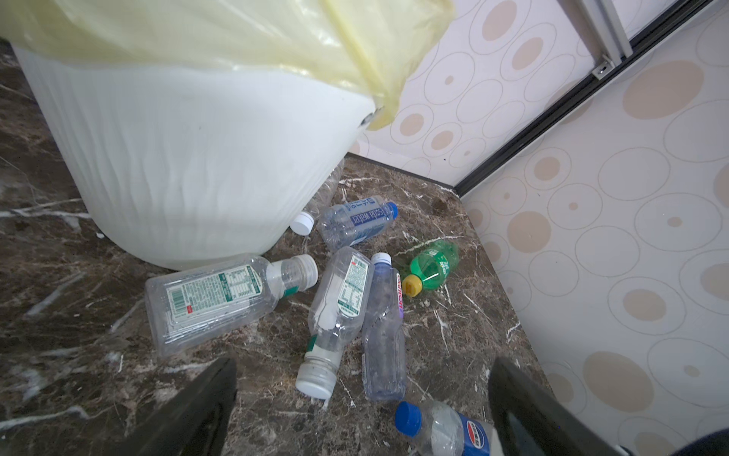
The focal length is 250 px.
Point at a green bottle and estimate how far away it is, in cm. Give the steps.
Position in the image: (431, 266)
Edge pixels: (417, 256), (443, 282)
Size in pixels = √((443 - 417)² + (282 - 256)²) = 37 px
Physical size ≈ 6.3 cm
Distance = focal length × physical size / size in pixels = 250 × 6.3 / 37 = 42.6 cm
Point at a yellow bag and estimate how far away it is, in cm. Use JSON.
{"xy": [358, 45], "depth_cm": 11.1}
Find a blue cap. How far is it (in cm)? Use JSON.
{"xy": [408, 418], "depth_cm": 29.4}
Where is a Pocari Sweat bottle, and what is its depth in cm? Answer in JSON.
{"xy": [383, 336], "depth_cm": 31.6}
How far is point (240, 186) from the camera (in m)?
0.175
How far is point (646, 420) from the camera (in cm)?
48.7
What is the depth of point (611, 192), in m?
0.553
